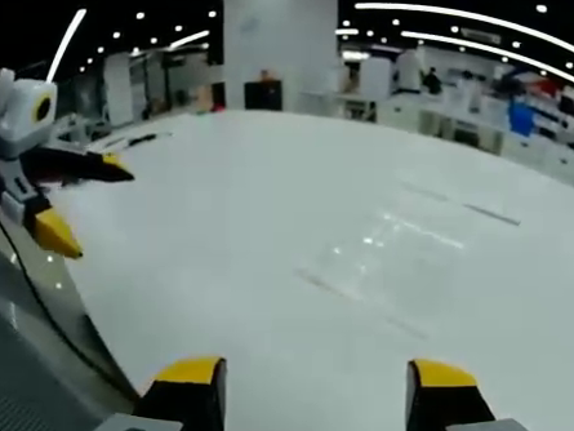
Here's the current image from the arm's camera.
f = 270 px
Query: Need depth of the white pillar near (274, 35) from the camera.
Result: 101.1 in
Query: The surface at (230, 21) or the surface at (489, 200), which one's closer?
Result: the surface at (489, 200)
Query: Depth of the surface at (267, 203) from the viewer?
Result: 19.3 in
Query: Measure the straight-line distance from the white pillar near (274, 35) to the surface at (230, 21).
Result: 28.9 in
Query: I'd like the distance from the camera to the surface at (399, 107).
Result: 81.7 in
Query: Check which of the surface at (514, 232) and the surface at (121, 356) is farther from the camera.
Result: the surface at (514, 232)
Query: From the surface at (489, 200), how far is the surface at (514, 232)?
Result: 5.3 in
